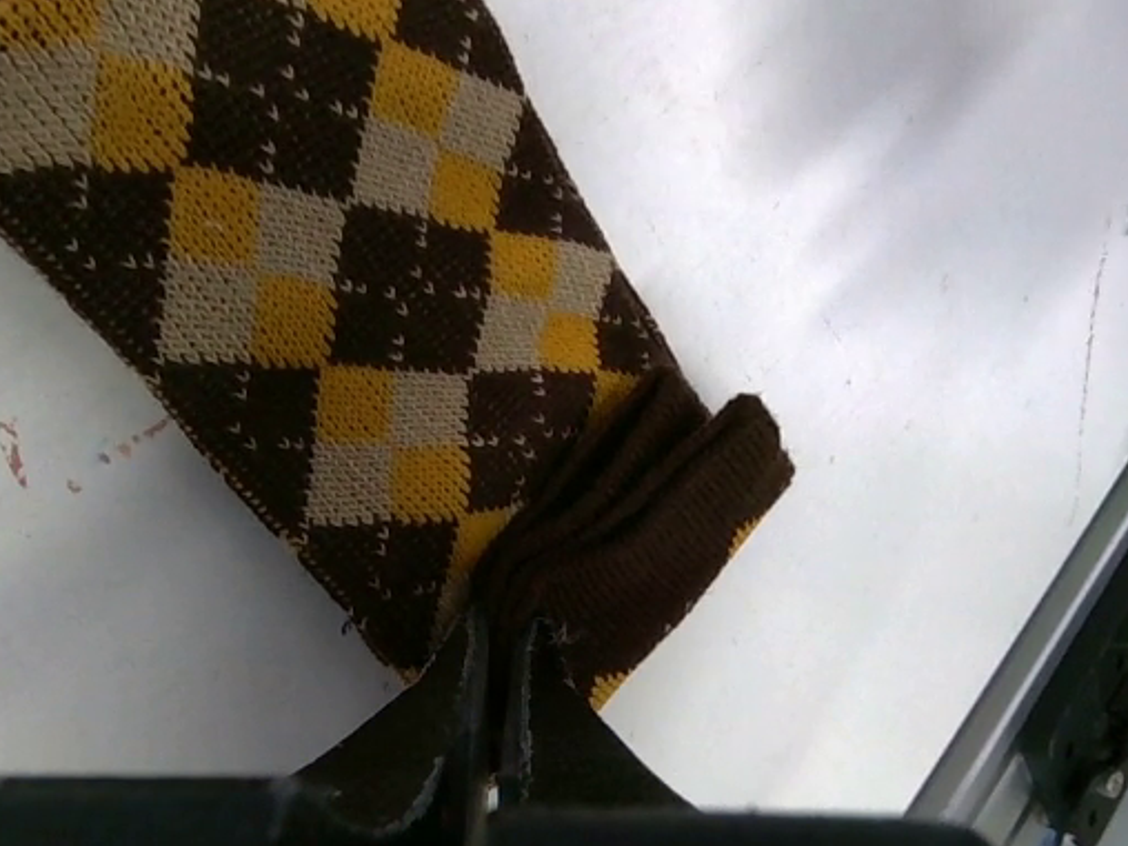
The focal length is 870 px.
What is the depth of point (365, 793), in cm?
7.4
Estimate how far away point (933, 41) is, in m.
0.21
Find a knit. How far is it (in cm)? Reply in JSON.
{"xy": [305, 198], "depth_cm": 12.1}
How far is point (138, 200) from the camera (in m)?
0.11
